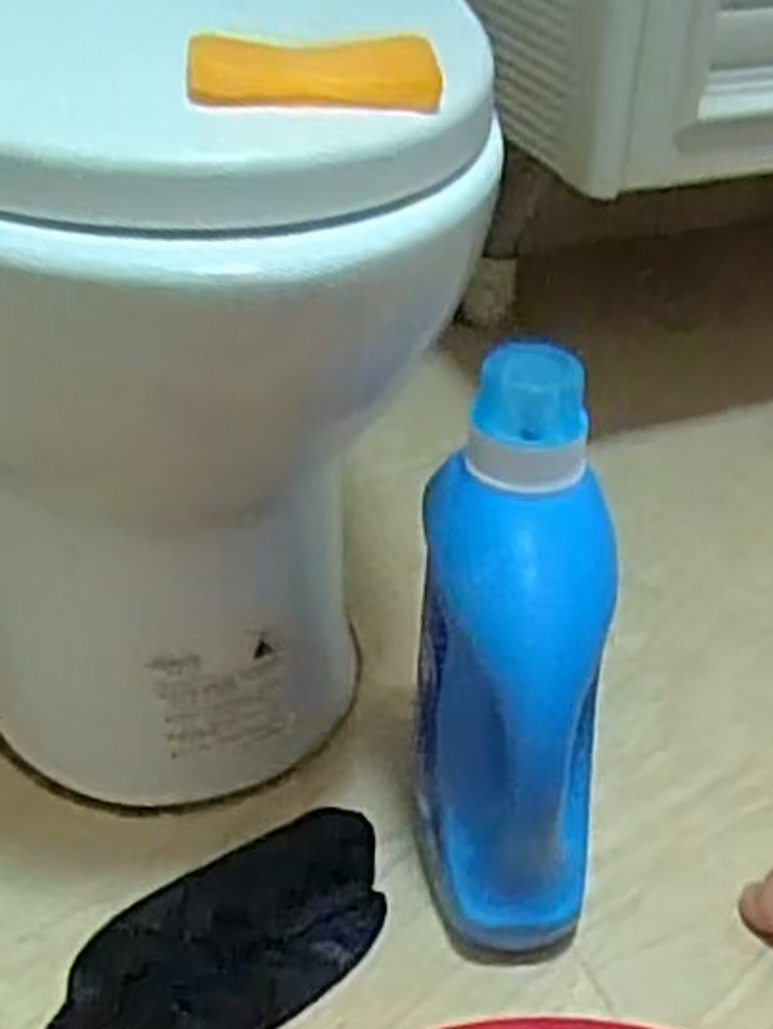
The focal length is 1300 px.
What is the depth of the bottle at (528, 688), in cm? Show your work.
Edge pixels: (528, 341), (513, 960)
Actual size ≈ 33.0 cm
Apparent size = sqrt((528 - 513)^2 + (960 - 341)^2) = 619 px
Depth = focal length * actual size / apparent size = 1300 * 33.0 / 619 = 69.3 cm
